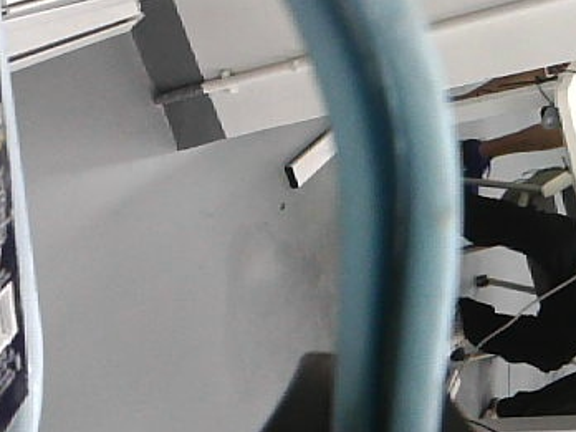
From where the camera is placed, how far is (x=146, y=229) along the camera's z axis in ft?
5.06

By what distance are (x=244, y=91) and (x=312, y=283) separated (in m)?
0.66

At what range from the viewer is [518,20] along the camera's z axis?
126.2cm

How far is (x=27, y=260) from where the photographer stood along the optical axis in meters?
0.25

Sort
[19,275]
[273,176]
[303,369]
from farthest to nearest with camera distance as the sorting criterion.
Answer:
[273,176]
[19,275]
[303,369]

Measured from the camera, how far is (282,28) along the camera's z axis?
150.2 centimetres

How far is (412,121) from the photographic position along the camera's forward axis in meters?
0.08

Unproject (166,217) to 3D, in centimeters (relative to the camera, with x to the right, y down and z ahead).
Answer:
(-23.1, 0.3, 159.5)

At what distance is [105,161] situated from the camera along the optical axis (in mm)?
1473

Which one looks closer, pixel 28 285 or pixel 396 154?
pixel 396 154

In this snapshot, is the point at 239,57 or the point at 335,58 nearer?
the point at 335,58

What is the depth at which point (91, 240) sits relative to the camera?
1.42 m

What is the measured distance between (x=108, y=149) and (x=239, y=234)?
16.35 inches

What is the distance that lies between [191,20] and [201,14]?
2.5 cm

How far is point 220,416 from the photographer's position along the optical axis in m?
1.67

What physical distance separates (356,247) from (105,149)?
1.44 meters

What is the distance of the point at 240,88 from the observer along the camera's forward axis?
1.57 metres

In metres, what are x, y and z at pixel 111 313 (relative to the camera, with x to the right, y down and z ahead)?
(-0.298, 0.166, 1.435)

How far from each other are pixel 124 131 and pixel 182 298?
0.34 metres

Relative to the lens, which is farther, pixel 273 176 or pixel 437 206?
pixel 273 176

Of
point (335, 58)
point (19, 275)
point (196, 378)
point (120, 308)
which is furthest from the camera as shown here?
point (196, 378)

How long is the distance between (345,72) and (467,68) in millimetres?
1310

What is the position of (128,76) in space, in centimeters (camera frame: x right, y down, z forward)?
(-29.6, -26.0, 155.8)
